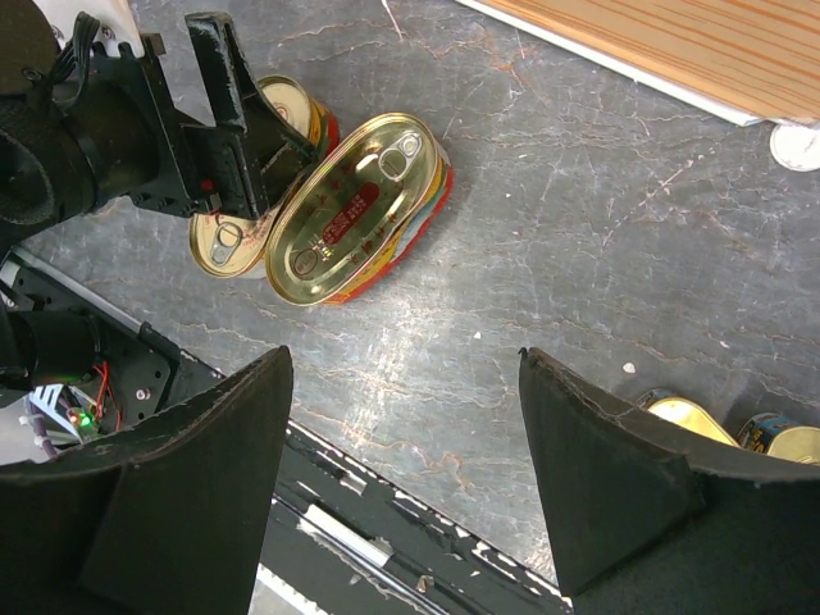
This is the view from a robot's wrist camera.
**Question:** Is the oval tin near <372, 185> on the gripper's line, within 4 cm? Reply YES or NO.
**Answer:** NO.

**Question:** what's the forward distance to the tall can near <226, 242> from the fingertips along the tool axis
[centimetres]
**Answer:** 18.0

**Question:** How far ahead along the tool axis is the oval tin near <372, 185> from the TCP (centimetres)?
**Answer:** 18.5

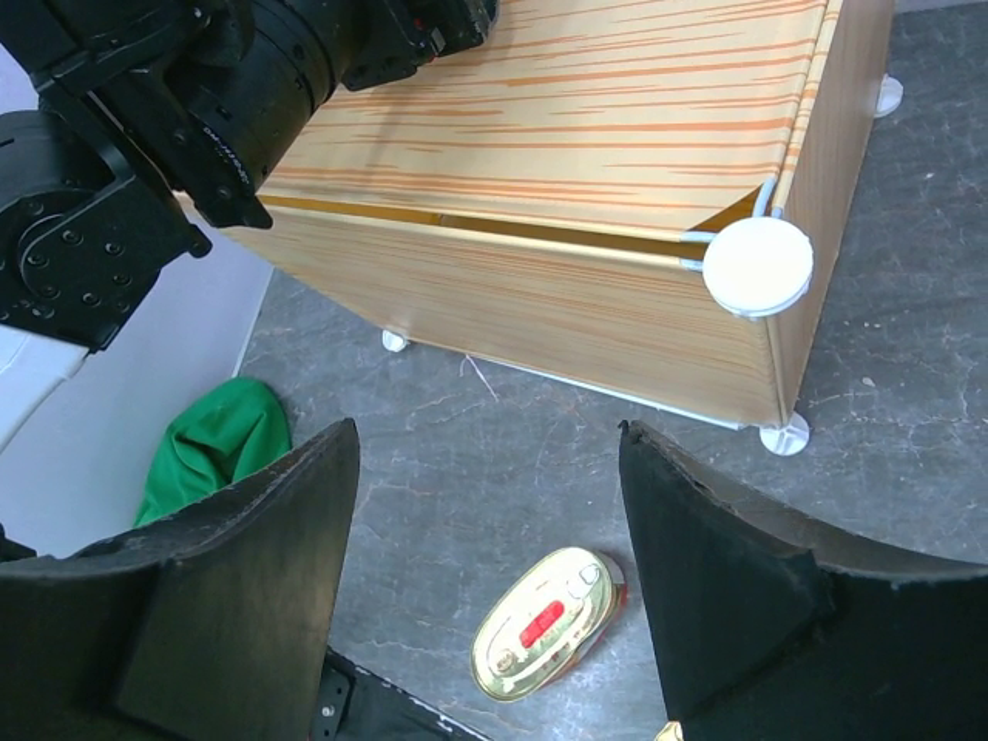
**Question:** what's the forward distance to the oval tin near <550, 618> from the fingertips along the tool axis
[centimetres]
**Answer:** 6.9

